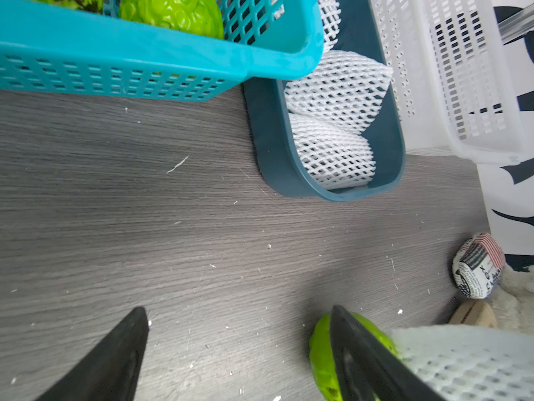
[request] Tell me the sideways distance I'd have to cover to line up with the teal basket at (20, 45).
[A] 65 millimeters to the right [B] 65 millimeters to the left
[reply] B
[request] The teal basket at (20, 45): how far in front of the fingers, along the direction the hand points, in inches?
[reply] 0.7 inches
